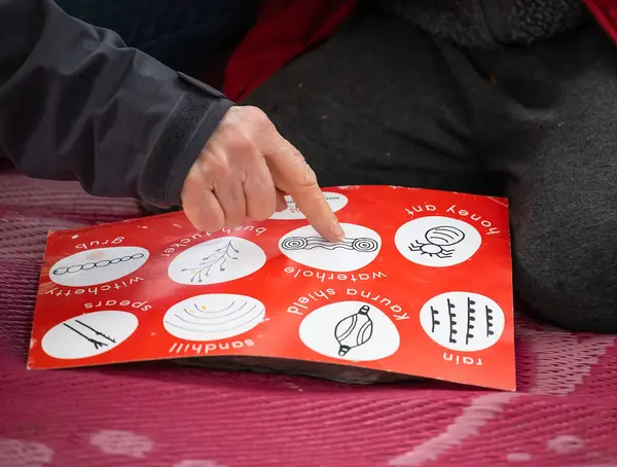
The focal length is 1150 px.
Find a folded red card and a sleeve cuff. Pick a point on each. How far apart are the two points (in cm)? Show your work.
Folded red card: pixel (291, 289), depth ≈ 99.6 cm
Sleeve cuff: pixel (181, 142), depth ≈ 93.4 cm
Gap in the image plane ≈ 15.1 cm
Depth gap = 99.6 − 93.4 = 6.2 cm
Distance = √(gap in the image plane² + depth gap²) = √(15.1² + 6.2²) = 16.3 cm
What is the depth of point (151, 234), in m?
1.09
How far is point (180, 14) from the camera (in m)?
1.29
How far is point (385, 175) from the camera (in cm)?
119.1
